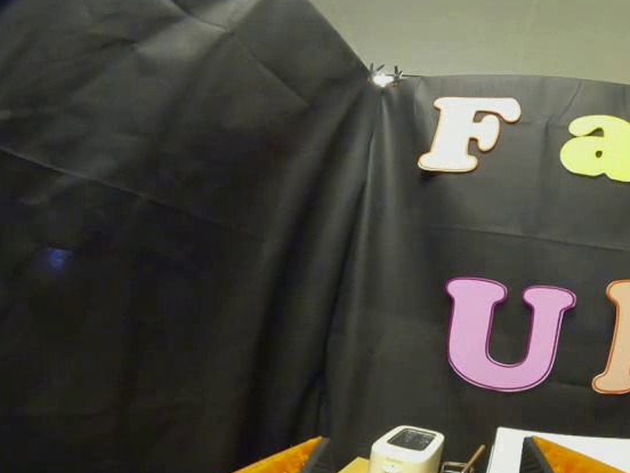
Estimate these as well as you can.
**Given the toaster near (404, 466) and the spot at pixel (542, 123), return the one farther from the camera.**
the spot at pixel (542, 123)

**Distance of the spot at pixel (349, 127) from the lens? A rough figure will do.**
1.04 m

**Is the spot at pixel (530, 29) more than 0.6 m from where the picture was taken? Yes or no?**
yes

**Estimate how far from the lens the spot at pixel (430, 41) is. A rough figure will do.**
1.61 m

**What's the depth of the spot at pixel (248, 138) in this frame? A rough figure will do.**
0.71 m

